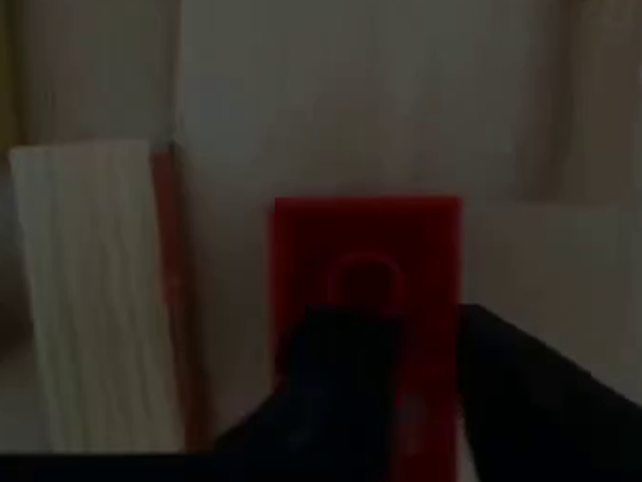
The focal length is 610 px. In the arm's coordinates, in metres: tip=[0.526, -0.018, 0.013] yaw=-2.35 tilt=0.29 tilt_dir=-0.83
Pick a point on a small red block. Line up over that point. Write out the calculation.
Small red block: pixel (366, 266)
Going straight down, the gripper lands at: (425, 327)
Gap right in the picture ≈ -0.011 m
Gap up in the picture ≈ 0.012 m
Picture right, in the arm's axes = (cos(yaw), sin(yaw)) = (cos(-2.35), sin(-2.35)) = (-0.703, -0.711)
Picture up, in the arm's axes = (-sin(yaw), cos(yaw)) = (0.711, -0.703)
Move = gap right · picture right + gap up · picture up = -0.011 · (-0.703, -0.711) + 0.012 · (0.711, -0.703) = (0.016, -0.001) m
Goal = tip + move = (0.526, -0.018) + (0.016, -0.001) = (0.542, -0.019) m
Distance to move = √(0.016² + (-0.001)²) = 0.016 m
Lined up already (within 0.02 m)? 0.016 < 0.02, so yes
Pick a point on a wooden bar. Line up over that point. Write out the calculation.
Wooden bar: pixel (95, 289)
Going straight down, the gripper lands at: (425, 327)
Gap right in the picture ≈ -0.057 m
Gap up in the picture ≈ 0.007 m
Picture right, in the arm's axes = (cos(yaw), sin(yaw)) = (cos(-2.35), sin(-2.35)) = (-0.703, -0.711)
Picture up, in the arm's axes = (-sin(yaw), cos(yaw)) = (0.711, -0.703)
Move = gap right · picture right + gap up · picture up = -0.057 · (-0.703, -0.711) + 0.007 · (0.711, -0.703) = (0.045, 0.036) m
Goal = tip + move = (0.526, -0.018) + (0.045, 0.036) = (0.571, 0.018) m
Distance to move = √(0.045² + 0.036²) = 0.058 m
Lined up already (within 0.02 m)? 0.058 ≥ 0.02, so no
